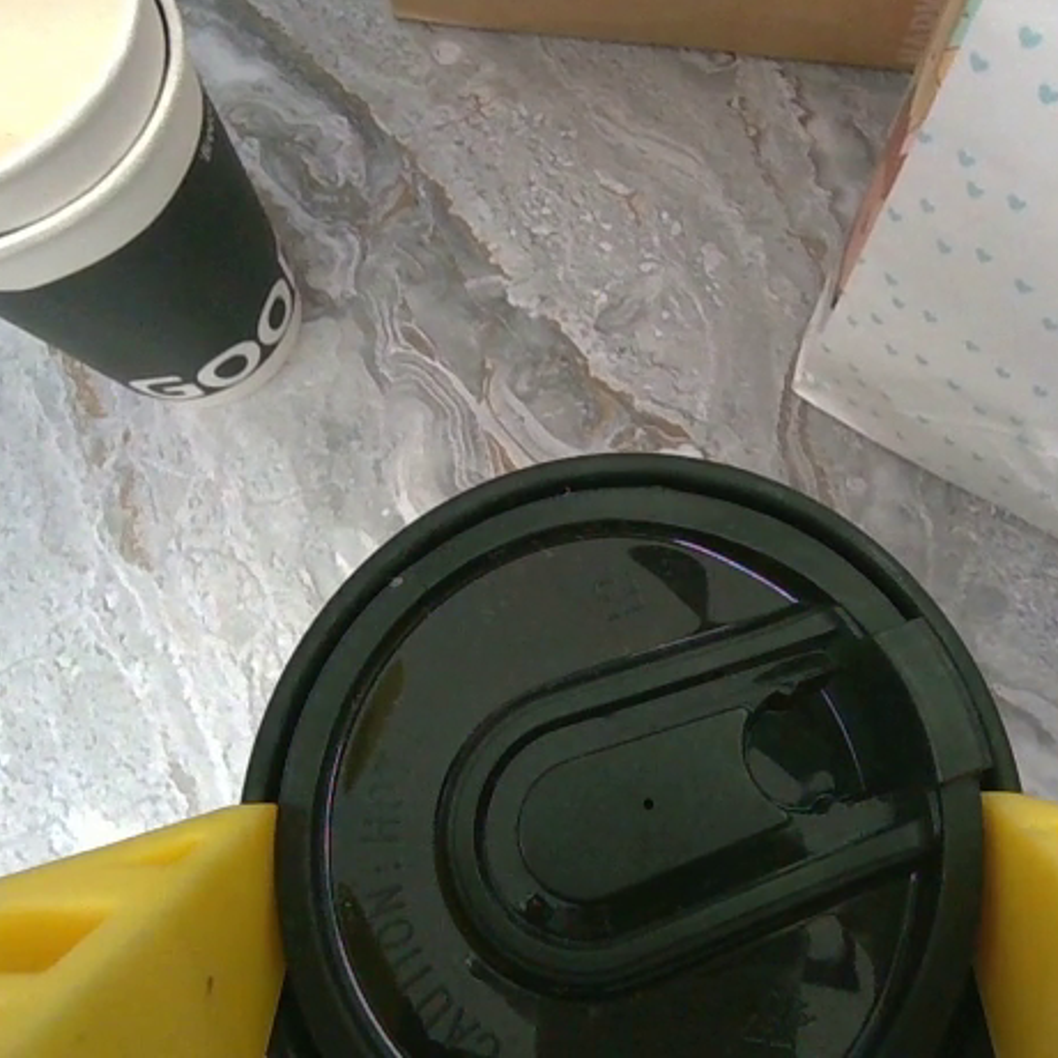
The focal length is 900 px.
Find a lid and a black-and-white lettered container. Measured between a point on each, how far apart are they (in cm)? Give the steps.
Lid: pixel (626, 757), depth ~ 9.4 cm
Black-and-white lettered container: pixel (157, 277), depth ~ 21.1 cm
Difference in the image plane ~ 13.6 cm
Depth difference = 21.1 - 9.4 = 11.7 cm
Total distance = sqrt(difference in the image plane**2 + depth difference**2) = sqrt(13.6**2 + 11.7**2) = 17.9 cm
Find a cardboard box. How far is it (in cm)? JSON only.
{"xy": [856, 10], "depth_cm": 28.8}
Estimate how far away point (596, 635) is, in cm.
10.1
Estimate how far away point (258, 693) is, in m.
0.259
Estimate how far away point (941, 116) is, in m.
0.157
